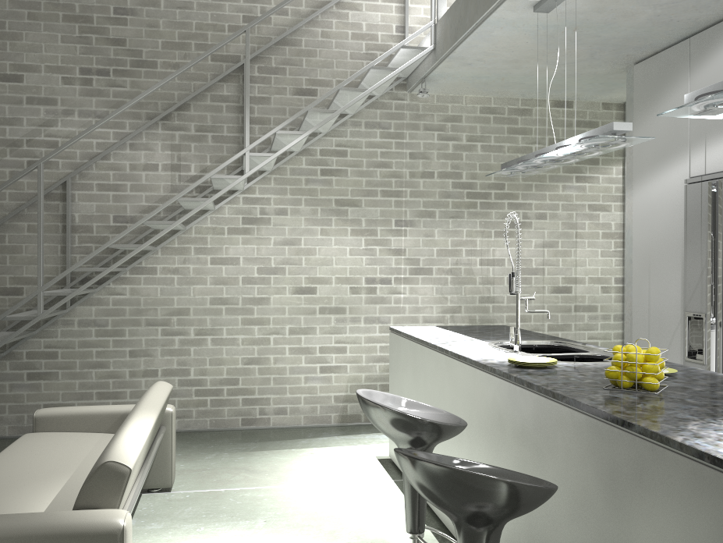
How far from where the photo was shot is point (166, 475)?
433 centimetres

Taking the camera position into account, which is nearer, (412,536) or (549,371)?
(412,536)

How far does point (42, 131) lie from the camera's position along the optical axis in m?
5.70

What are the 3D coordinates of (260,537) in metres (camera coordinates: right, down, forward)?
(-0.53, 1.40, 3.63)

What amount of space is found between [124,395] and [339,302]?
199 cm

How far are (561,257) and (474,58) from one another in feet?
7.32

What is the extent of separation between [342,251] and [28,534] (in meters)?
4.07

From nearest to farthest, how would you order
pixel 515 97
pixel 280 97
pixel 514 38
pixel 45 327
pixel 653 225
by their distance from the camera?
pixel 514 38
pixel 653 225
pixel 45 327
pixel 280 97
pixel 515 97

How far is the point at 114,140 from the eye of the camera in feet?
19.0

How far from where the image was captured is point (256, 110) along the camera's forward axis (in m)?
6.01

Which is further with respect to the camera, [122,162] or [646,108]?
[122,162]

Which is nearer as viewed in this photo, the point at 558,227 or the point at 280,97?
the point at 280,97

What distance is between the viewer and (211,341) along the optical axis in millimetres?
5961

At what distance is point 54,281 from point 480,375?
3.19 metres

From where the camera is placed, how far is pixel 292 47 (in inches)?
239

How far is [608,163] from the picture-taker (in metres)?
6.62

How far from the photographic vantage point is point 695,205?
15.0 feet

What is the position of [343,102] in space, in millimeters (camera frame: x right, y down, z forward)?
(-147, -1384, 5663)

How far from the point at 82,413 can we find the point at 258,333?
2001 millimetres

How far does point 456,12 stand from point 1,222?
392 centimetres

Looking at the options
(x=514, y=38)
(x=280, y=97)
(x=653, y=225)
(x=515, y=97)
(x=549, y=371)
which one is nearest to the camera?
(x=549, y=371)

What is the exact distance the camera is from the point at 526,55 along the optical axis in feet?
16.9

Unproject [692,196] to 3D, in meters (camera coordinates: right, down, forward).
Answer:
(2.19, -0.50, 4.60)
